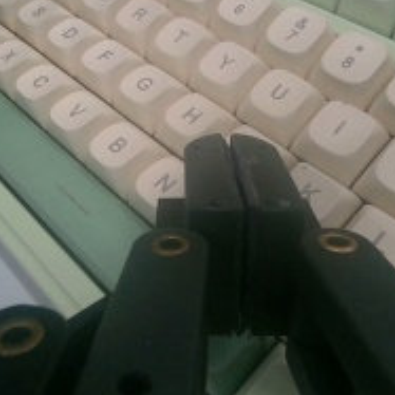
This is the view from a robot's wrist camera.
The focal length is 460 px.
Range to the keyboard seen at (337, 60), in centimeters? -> about 11.8 centimeters
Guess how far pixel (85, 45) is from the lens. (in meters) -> about 0.142 meters
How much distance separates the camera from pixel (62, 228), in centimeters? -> about 11.5 centimeters
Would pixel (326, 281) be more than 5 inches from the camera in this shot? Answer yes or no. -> no
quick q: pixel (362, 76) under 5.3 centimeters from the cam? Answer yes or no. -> no
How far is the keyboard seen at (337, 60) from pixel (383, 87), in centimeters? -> about 1.4 centimeters
